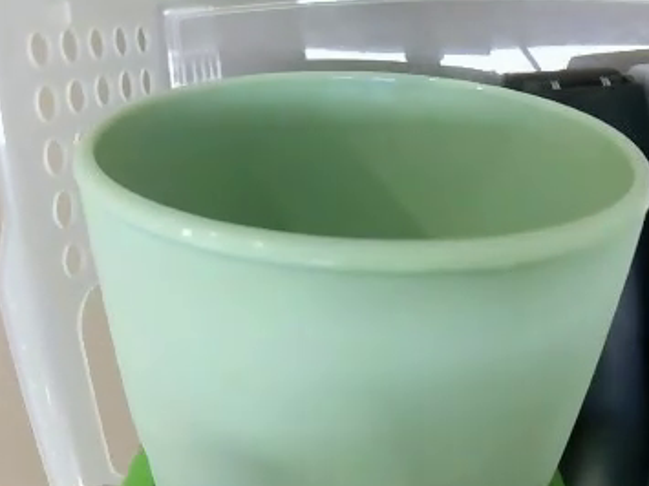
The point at 436,30 further away than the cup at 362,331? True or false?
True
How far is the point at 196,238 from where the picture was taken?
6.1 centimeters
Does the dark stapler at 582,84 or the point at 439,340 sit farther from the camera?
The dark stapler at 582,84
Depth estimate for the point at 419,185, please.
12.0 centimeters
In terms of distance from the camera, does the point at 507,441 exceed the point at 459,95? True or false?
False
